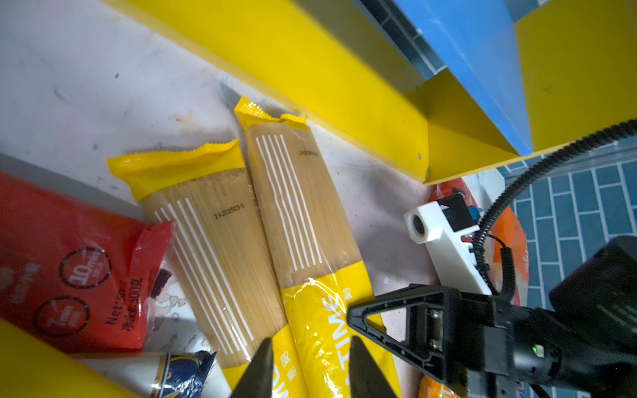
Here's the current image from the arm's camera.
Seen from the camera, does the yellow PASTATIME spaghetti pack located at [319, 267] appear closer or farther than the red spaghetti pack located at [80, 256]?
Farther

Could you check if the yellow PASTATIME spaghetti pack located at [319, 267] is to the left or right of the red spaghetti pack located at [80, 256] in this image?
Right

